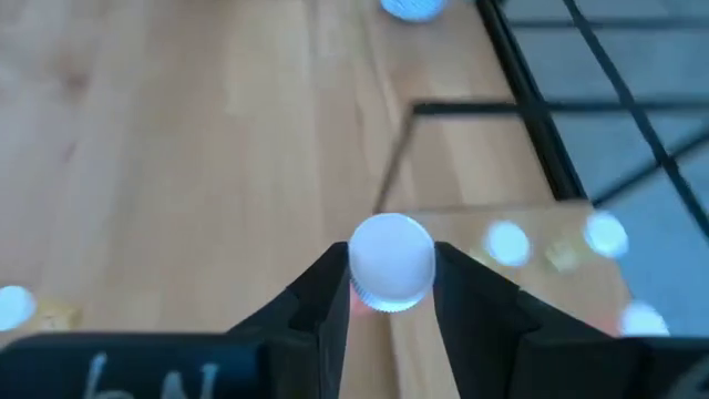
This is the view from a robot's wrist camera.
What does the arm have to do, in the gripper's frame, to bring its fingertips to the white cap at 18,305? Roughly is fine. left: 222 mm, down: 86 mm, forward: 90 mm
